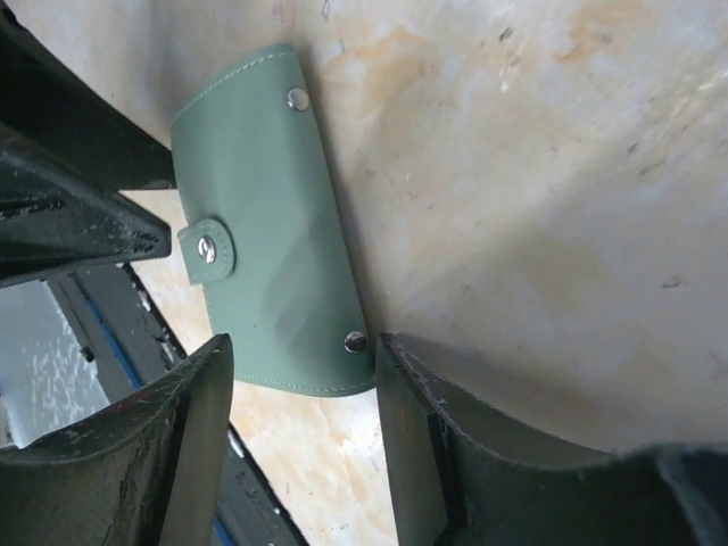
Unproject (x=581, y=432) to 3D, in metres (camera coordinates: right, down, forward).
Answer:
(0.051, 0.037, 0.119)

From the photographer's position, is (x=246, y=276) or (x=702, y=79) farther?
(x=246, y=276)

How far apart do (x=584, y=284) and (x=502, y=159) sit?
1.29 inches

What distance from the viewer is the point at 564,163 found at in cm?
10.7

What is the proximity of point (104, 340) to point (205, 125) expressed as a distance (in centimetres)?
20.9

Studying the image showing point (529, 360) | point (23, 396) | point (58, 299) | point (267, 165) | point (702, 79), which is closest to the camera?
point (702, 79)

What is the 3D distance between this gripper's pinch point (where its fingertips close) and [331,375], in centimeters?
1.3

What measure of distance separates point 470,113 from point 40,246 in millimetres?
133

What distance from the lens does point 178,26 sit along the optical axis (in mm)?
181

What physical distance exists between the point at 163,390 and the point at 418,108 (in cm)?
8.9

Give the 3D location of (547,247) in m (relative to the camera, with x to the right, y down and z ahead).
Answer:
(0.041, -0.006, 0.114)

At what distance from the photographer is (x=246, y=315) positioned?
0.169 meters

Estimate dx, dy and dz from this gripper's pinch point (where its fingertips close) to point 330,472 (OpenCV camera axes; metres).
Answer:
(0.005, 0.056, 0.041)

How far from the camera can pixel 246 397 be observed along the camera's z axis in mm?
216

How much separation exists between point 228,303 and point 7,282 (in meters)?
0.071

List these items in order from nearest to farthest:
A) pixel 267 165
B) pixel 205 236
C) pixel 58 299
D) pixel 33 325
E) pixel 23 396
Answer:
1. pixel 267 165
2. pixel 205 236
3. pixel 58 299
4. pixel 33 325
5. pixel 23 396

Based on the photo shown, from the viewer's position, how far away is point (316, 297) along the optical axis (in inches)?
5.76

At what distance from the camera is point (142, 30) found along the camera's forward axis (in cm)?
19.8

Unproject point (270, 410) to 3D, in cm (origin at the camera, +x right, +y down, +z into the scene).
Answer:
(-4.0, 5.8, 20.6)

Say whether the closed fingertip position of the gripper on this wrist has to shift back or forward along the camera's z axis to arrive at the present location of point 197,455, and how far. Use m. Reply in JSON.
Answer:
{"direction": "back", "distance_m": 0.052}

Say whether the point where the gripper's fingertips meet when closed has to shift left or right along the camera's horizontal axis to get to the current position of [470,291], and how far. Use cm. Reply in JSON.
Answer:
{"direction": "right", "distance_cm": 4.5}

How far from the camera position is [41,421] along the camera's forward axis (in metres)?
0.489

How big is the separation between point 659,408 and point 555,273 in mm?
34

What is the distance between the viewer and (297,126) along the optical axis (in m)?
0.141

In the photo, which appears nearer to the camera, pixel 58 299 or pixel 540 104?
pixel 540 104

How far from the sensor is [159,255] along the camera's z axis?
0.160 metres

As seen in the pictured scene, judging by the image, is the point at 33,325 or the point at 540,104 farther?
the point at 33,325
